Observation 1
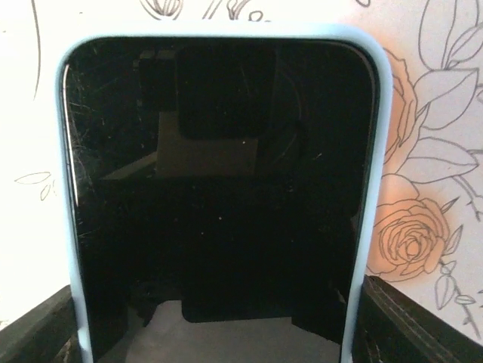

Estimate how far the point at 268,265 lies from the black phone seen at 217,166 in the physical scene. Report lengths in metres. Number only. 0.03
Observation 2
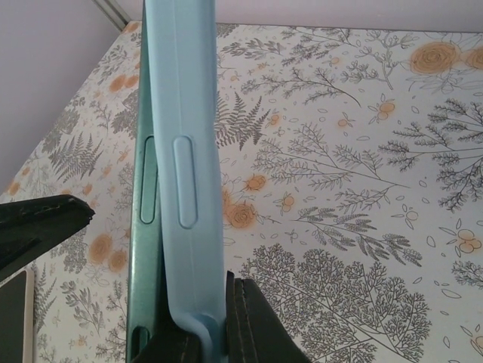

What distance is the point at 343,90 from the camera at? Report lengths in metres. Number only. 0.36
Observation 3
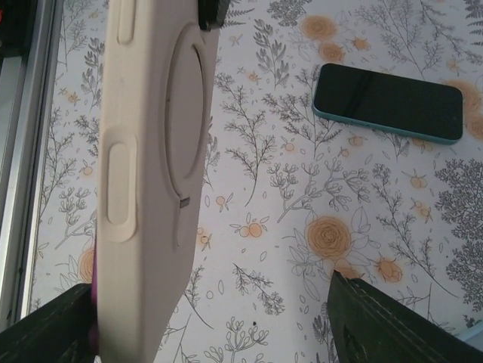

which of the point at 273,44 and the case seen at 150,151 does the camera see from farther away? point at 273,44
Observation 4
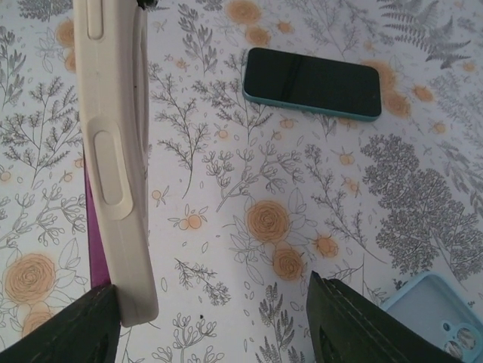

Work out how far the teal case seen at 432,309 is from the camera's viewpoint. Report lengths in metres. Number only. 0.29
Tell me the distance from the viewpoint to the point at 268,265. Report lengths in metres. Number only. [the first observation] 0.09
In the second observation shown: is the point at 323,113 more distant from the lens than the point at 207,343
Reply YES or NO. YES
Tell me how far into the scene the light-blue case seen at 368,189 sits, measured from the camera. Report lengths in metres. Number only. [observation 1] 0.09
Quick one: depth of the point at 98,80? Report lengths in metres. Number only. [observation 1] 0.07
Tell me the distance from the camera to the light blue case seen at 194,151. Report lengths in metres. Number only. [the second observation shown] 0.06
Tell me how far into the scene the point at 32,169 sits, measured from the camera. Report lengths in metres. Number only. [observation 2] 0.59
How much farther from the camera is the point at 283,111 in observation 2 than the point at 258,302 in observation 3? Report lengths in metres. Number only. 0.11
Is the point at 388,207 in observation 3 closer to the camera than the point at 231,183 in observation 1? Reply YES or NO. NO
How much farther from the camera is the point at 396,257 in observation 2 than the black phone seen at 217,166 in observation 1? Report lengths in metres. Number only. 0.18
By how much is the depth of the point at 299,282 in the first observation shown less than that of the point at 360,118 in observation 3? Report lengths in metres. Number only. 0.25
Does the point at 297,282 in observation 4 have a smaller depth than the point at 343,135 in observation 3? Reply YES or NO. YES
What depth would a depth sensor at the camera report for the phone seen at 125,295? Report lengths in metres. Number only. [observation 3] 0.07
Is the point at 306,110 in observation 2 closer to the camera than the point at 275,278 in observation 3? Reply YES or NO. NO
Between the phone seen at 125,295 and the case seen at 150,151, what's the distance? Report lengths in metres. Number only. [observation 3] 0.03
